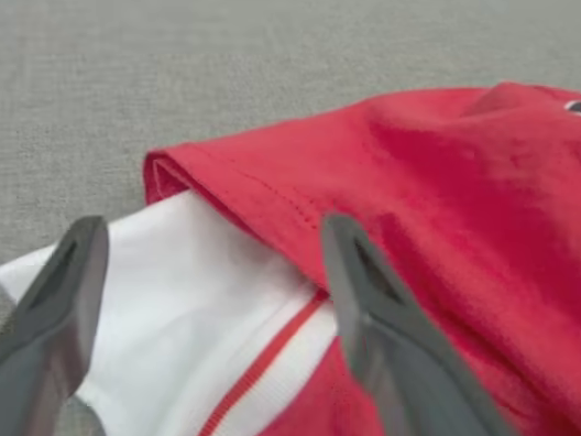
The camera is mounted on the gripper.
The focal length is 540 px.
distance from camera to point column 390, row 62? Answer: about 298 millimeters
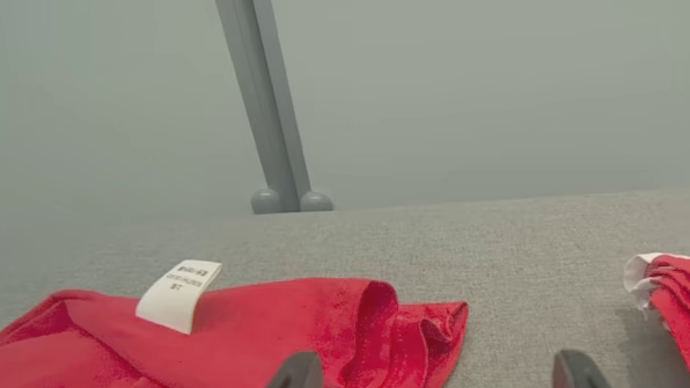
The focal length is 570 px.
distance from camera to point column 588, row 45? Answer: about 618 millimeters
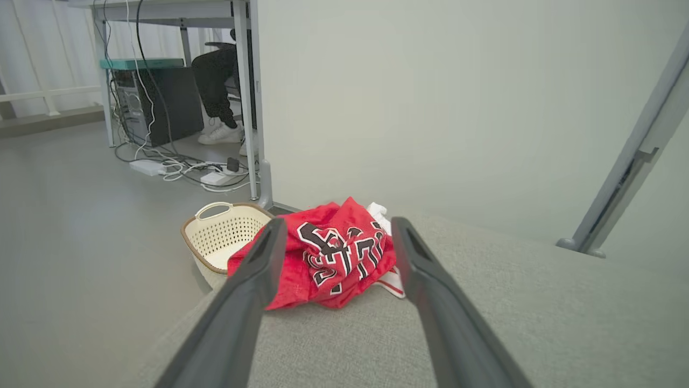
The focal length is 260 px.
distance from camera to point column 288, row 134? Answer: about 899 millimeters
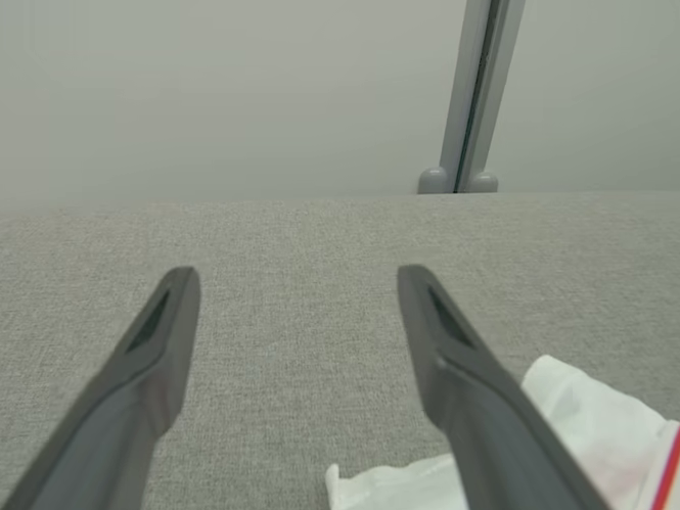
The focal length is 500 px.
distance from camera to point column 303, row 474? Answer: about 189 millimeters
